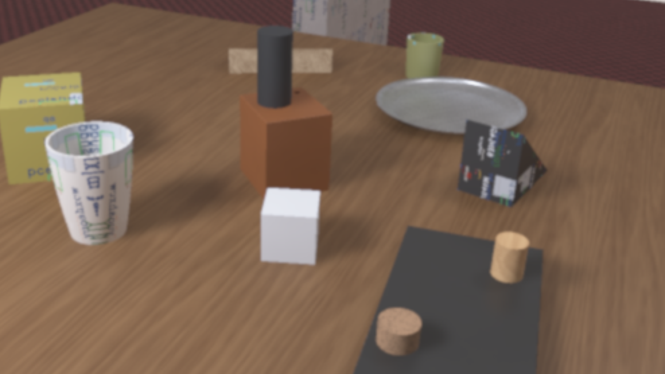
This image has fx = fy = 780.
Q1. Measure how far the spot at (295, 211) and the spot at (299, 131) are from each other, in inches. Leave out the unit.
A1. 3.7

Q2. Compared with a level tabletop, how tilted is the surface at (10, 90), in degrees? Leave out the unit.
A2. 0

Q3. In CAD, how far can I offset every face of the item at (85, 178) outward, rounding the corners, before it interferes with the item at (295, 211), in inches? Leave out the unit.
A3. 3.9

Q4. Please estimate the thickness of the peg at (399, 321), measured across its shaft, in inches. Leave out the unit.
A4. 1.0

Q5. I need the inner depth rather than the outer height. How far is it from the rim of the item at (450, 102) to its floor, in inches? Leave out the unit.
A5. 0.3

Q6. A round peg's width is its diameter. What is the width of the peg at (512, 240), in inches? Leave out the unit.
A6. 0.8

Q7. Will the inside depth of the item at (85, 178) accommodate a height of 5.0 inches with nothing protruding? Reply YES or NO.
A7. NO.

